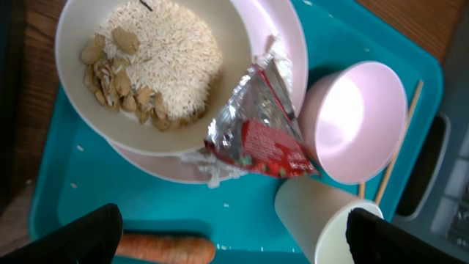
For this image, determine the depth of the round plate located at (269, 17). Roughly is fine. Reply in plain English. Answer: It's about 20 cm away.
Is the gripper pointing at the white bowl located at (139, 138) tightly enough, meaning within 3.4 cm? Answer: no
What horizontal-and-vertical displacement aligns the gripper with the round plate located at (269, 17)? Roughly is fine. Reply in plain English. Answer: Jog 3 cm right and 7 cm up.
Tell me whether the jaws would still fall short of the white bowl located at (139, 138) once pushed 3.1 cm along their axis. Answer: yes
